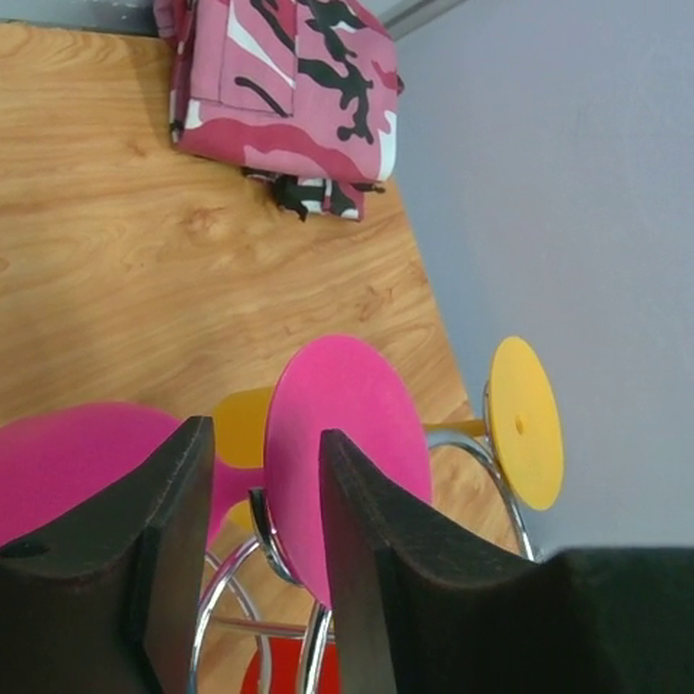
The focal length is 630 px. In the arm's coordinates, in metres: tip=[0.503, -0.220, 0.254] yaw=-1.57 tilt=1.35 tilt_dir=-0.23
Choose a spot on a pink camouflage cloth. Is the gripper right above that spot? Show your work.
Pink camouflage cloth: pixel (286, 86)
Going straight down, the gripper lands at: (262, 430)
Error right in the picture ≈ 0.178 m
Error up in the picture ≈ 0.350 m
Picture right, in the arm's axes = (cos(yaw), sin(yaw)) = (cos(-1.57), sin(-1.57)) = (0.001, -1.000)
Picture up, in the arm's axes = (-sin(yaw), cos(yaw)) = (1.000, 0.001)
Move = error right · picture right + error up · picture up = 0.178 · (0.001, -1.000) + 0.350 · (1.000, 0.001) = (0.350, -0.178) m
New position = tip + move = (0.503, -0.220) + (0.350, -0.178) = (0.853, -0.398) m
Length of the move = √(0.350² + (-0.178)²) = 0.393 m
Lined up (within 0.02 m)? 0.393 ≥ 0.02, so no
